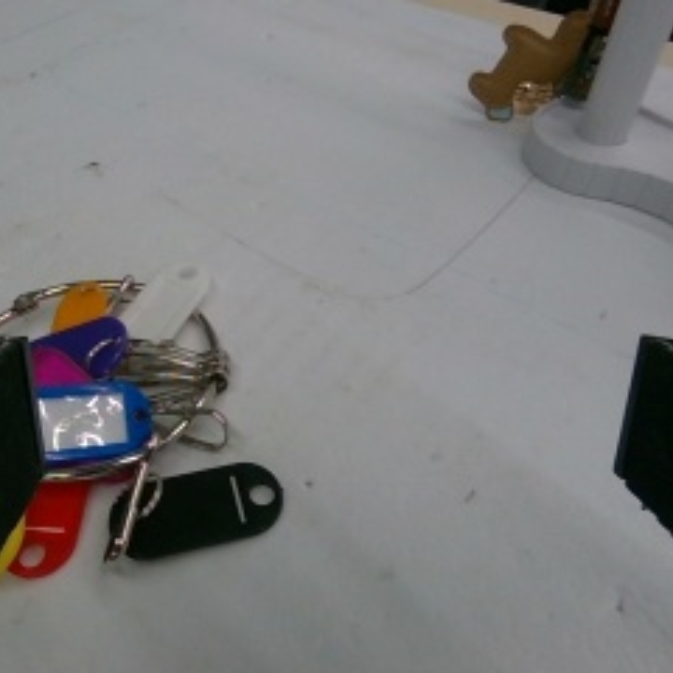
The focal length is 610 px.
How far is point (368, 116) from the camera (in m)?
0.30
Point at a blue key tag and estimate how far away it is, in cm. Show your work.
Location: (96, 416)
Endpoints: (91, 386), (101, 459)
Apparent size = √((101 - 91)² + (459 - 386)²) = 74 px
Physical size ≈ 2.1 cm
Distance from the camera = focal length · physical size / apparent size = 610 · 2.1 / 74 = 17.3 cm
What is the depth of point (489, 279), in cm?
22.4
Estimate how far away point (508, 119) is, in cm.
29.2
